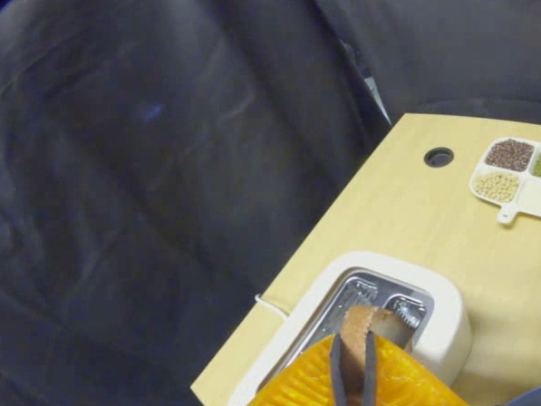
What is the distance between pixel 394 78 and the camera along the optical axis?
0.63m

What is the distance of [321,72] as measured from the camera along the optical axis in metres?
0.62

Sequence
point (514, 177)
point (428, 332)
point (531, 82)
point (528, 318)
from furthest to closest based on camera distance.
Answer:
point (531, 82) → point (514, 177) → point (528, 318) → point (428, 332)

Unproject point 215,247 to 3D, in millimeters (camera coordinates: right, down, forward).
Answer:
(-113, 99, 584)

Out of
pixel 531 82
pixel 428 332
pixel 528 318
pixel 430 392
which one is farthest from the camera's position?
pixel 531 82

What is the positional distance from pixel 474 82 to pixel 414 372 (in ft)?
2.22

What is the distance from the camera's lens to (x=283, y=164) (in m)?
0.62

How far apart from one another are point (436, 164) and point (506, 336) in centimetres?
36.1

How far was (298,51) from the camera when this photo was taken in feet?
1.90

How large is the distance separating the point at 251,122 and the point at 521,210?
0.50 m

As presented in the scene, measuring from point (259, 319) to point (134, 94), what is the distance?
0.48 meters

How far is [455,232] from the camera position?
0.35 meters

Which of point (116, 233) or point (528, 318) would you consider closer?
point (528, 318)

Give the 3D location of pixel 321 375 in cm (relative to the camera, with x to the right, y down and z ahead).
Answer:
(1.5, 7.6, 9.5)

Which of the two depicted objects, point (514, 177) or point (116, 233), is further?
point (116, 233)

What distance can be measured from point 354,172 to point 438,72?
35.2cm

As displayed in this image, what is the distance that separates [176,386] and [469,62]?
1.07 m

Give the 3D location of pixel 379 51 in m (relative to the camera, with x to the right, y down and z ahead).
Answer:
(0.222, -0.418, 0.583)

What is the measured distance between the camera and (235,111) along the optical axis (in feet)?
1.81

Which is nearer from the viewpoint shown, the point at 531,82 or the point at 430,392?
the point at 430,392

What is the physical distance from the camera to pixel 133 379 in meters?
0.50

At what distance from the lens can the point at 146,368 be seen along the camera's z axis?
1.704 feet

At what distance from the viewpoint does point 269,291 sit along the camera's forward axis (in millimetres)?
491
